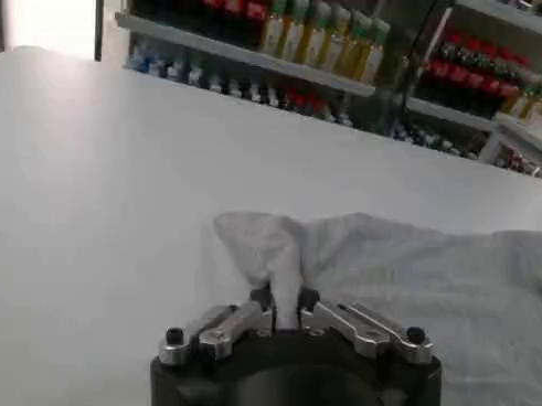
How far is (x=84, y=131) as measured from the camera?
1.092 ft

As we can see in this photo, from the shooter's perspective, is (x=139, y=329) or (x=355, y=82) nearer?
(x=139, y=329)

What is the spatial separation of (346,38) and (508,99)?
0.693m

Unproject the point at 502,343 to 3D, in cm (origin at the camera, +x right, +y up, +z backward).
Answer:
(14.8, -9.0, -23.3)

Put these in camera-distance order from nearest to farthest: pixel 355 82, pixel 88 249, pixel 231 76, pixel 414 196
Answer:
1. pixel 88 249
2. pixel 414 196
3. pixel 355 82
4. pixel 231 76

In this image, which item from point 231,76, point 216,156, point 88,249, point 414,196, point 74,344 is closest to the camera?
point 74,344

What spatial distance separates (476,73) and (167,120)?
4.349 ft

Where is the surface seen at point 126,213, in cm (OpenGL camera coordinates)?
(-10.4, -0.7, -25.8)

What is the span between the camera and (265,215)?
28.7 cm

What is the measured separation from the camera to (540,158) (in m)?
1.074

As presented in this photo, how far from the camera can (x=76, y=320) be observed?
0.586 feet

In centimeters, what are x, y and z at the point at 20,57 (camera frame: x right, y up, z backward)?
(-30.4, 17.6, -43.2)

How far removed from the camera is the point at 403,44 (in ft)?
3.914

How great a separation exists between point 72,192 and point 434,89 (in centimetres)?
140.8

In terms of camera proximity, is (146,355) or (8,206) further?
(8,206)

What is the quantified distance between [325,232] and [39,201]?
20.4 centimetres

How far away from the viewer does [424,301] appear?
9.65 inches

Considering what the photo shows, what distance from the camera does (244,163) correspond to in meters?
0.374

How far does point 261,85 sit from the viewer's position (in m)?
1.457

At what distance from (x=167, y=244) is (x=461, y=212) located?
1.168 feet

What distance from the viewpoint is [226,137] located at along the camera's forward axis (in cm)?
41.6

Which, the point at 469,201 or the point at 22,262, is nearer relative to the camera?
the point at 22,262

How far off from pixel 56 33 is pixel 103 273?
1.932 metres
